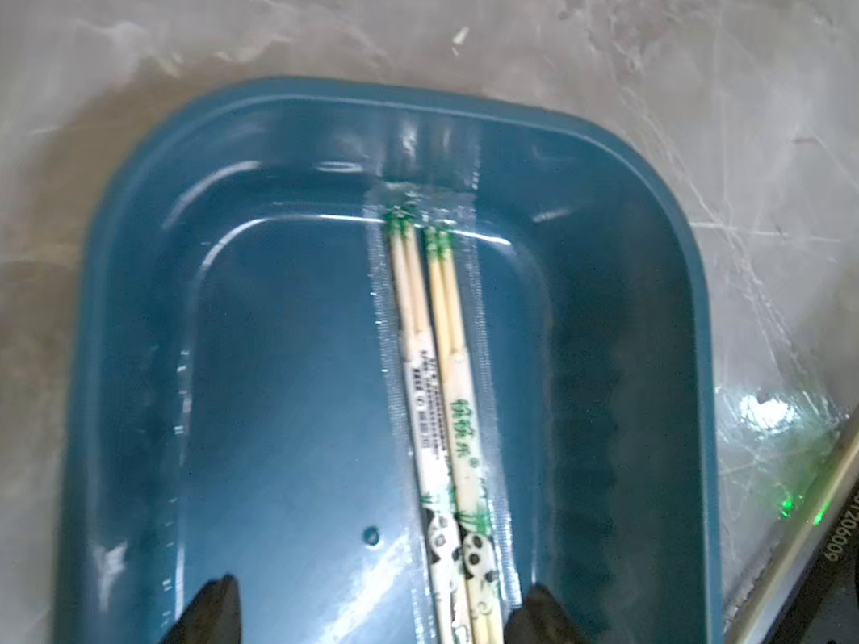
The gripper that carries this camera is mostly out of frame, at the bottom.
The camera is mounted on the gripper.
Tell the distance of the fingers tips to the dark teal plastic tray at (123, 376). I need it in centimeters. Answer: 8.4
